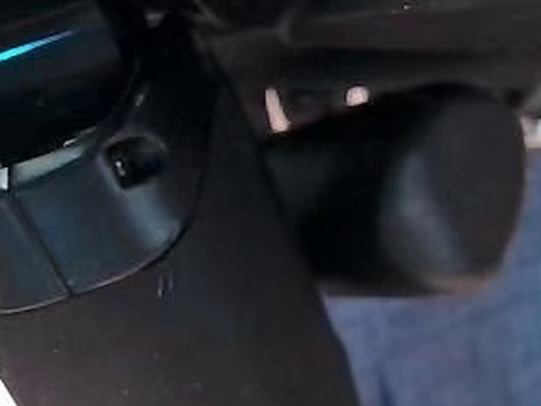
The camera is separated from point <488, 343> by 31 centimetres.
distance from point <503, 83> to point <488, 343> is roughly 24 centimetres
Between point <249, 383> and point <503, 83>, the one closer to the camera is point <249, 383>.
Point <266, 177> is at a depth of 7 centimetres.
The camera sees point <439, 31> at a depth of 7 centimetres.
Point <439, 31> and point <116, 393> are 5 centimetres apart.
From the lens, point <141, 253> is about 6 centimetres away.
